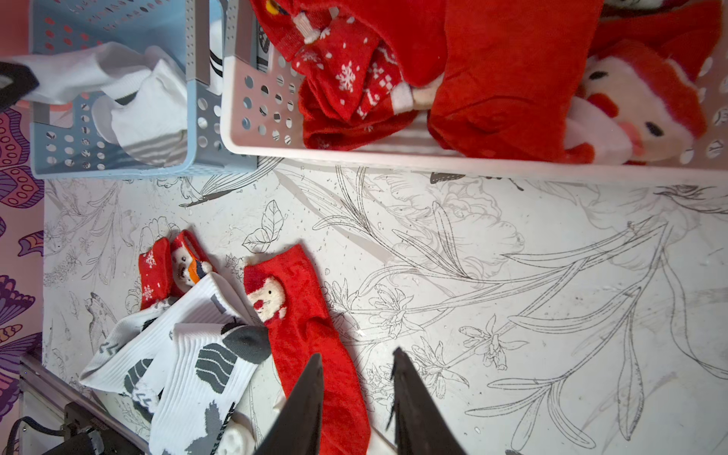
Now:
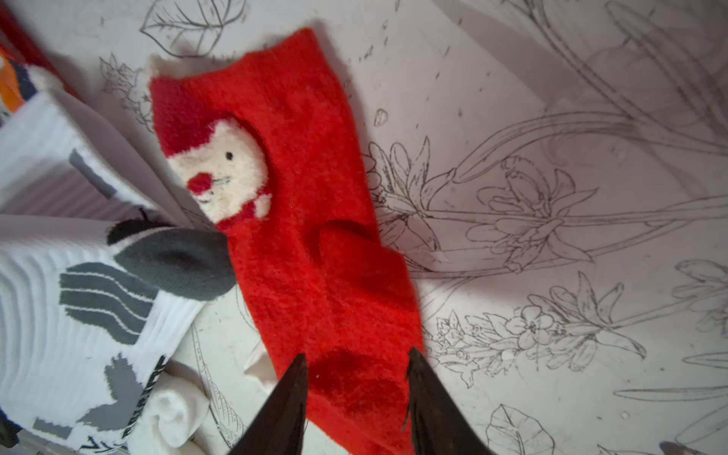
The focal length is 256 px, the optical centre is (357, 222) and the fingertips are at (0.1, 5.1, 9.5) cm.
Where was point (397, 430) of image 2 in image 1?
[348, 439]
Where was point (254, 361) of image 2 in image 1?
[278, 401]
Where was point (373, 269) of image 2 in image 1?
[329, 340]
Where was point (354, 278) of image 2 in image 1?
[321, 346]
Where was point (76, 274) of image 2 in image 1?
[205, 350]
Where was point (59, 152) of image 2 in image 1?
[208, 295]
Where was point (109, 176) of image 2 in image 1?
[224, 304]
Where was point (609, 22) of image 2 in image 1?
[395, 235]
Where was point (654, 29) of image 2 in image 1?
[409, 236]
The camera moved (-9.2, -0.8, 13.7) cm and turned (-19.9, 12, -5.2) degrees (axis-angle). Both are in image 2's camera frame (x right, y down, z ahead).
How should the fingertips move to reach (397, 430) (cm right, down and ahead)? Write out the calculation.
Same point in image 1: (348, 439)
Lens distortion: small, but non-square pixels can throw off triangulation
Depth by eye ≈ 12.8 cm
Right of the camera ≈ 2.0 cm
Down from the camera ≈ 9.7 cm
Offset = (right, down, depth) - fingertips = (2.0, 9.7, 12.8) - (0.1, 5.1, 9.5) = (1.9, 4.6, 3.3) cm
Between the fingers? no
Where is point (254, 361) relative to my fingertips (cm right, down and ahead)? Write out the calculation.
Same point in image 1: (278, 401)
Lens distortion: small, but non-square pixels can throw off triangulation
Depth by eye ≈ 14.2 cm
Right of the camera ≈ -5.7 cm
Down from the camera ≈ 7.2 cm
Offset = (right, down, depth) - fingertips = (-5.7, 7.2, 14.2) - (0.1, 5.1, 9.5) = (-5.8, 2.1, 4.7) cm
Between the fingers? no
